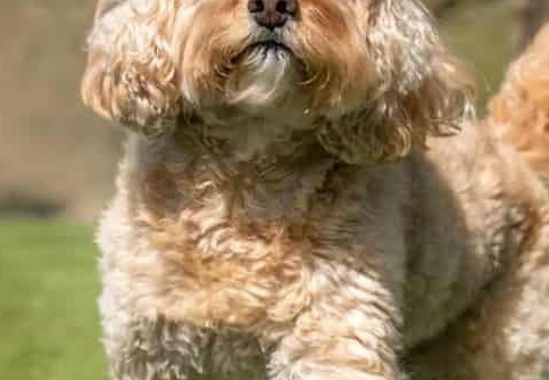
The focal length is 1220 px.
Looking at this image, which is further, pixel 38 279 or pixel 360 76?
pixel 38 279

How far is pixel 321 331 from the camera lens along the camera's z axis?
3085mm

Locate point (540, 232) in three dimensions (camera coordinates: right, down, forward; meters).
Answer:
(0.90, 0.14, 4.09)

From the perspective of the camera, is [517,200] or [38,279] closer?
[517,200]

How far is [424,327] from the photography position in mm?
3673

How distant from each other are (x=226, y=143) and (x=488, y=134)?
1.21 m

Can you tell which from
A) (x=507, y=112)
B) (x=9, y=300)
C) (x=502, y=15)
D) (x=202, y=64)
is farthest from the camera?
(x=502, y=15)

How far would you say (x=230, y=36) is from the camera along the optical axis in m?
3.04

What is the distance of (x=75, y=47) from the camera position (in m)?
21.1

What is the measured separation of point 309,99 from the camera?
122 inches

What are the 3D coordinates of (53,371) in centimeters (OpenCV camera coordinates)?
(-134, 110, 741)

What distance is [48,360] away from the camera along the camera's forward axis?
314 inches

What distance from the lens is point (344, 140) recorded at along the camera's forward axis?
10.5 ft

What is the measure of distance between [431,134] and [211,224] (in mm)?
663

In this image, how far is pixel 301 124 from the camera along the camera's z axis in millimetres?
3186

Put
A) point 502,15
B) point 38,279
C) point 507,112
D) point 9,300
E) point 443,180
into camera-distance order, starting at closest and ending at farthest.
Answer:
1. point 443,180
2. point 507,112
3. point 9,300
4. point 38,279
5. point 502,15

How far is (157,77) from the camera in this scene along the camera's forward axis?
10.4ft

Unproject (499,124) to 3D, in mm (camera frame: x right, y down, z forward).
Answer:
(830, -241, 4473)

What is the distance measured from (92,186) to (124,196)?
121 feet

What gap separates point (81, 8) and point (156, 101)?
1465 cm

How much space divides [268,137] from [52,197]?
45.7 metres

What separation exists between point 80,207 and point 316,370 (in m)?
41.9

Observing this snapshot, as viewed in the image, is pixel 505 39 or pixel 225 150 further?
pixel 505 39
